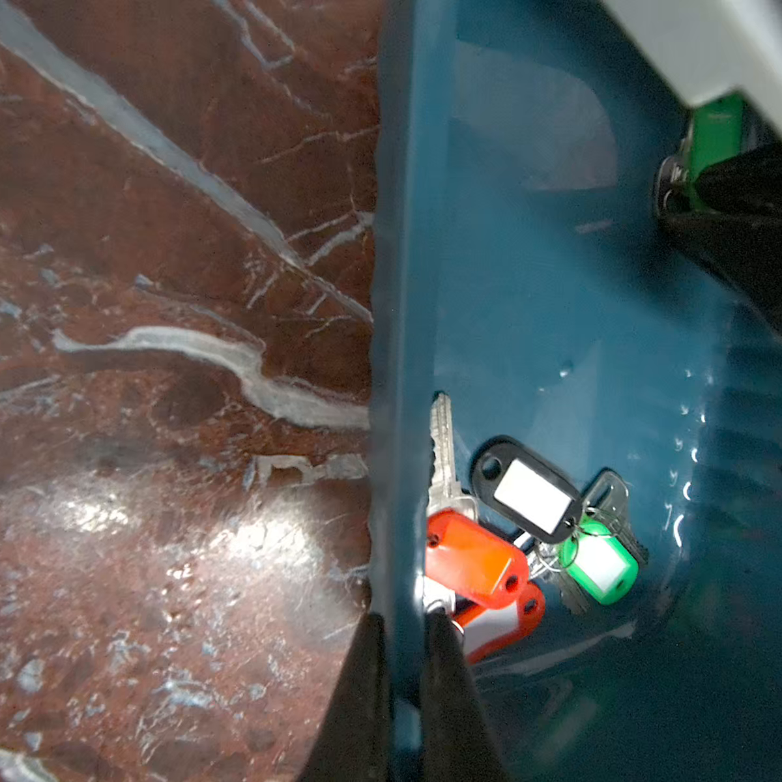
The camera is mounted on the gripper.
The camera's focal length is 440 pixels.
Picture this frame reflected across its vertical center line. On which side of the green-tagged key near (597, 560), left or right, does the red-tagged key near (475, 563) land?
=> Right
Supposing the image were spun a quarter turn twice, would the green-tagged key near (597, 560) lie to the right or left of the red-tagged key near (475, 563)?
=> Left
